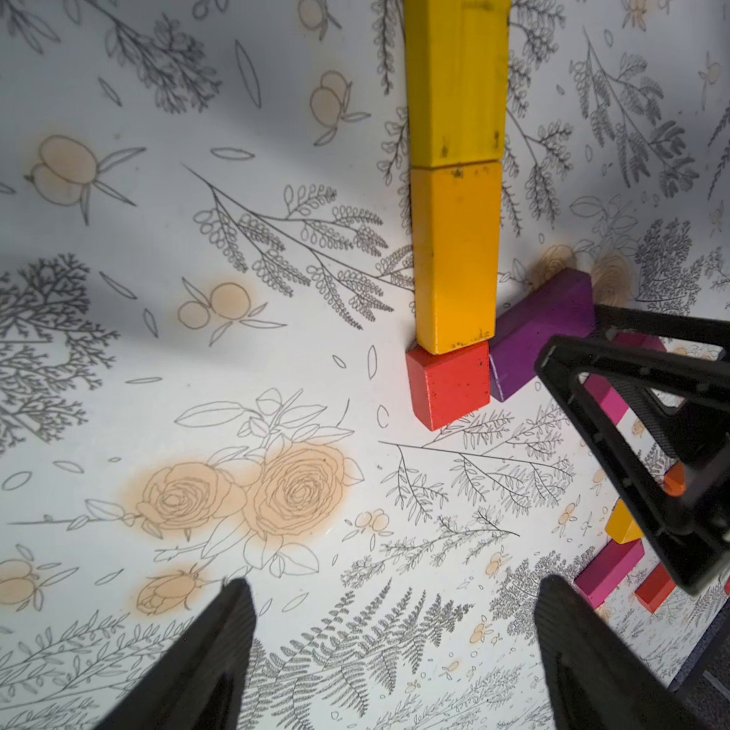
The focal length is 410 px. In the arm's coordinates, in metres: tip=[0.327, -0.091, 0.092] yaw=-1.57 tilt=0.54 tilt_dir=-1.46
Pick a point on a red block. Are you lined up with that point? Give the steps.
Red block: pixel (448, 382)
Spot straight below the gripper: (290, 435)
Offset right in the picture ≈ 0.058 m
Offset up in the picture ≈ 0.013 m
Picture right, in the arm's axes = (cos(yaw), sin(yaw)) = (cos(-1.57), sin(-1.57)) = (0.001, -1.000)
Picture up, in the arm's axes = (-sin(yaw), cos(yaw)) = (1.000, 0.001)
Move = offset right × picture right + offset up × picture up = 0.058 × (0.001, -1.000) + 0.013 × (1.000, 0.001) = (0.013, -0.058) m
Target = tip + move = (0.327, -0.091) + (0.013, -0.058) = (0.340, -0.149) m
Length of the move = √(0.013² + (-0.058)²) = 0.059 m
Lined up (within 0.02 m)? 0.059 ≥ 0.02, so no
